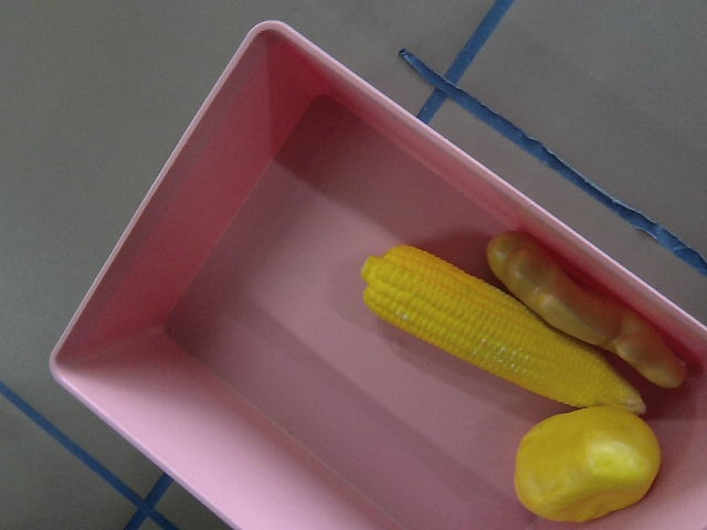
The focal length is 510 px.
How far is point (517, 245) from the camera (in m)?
0.308
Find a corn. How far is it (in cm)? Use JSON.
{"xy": [415, 292], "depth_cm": 30.6}
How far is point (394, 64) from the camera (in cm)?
34.6
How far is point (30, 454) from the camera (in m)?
0.439
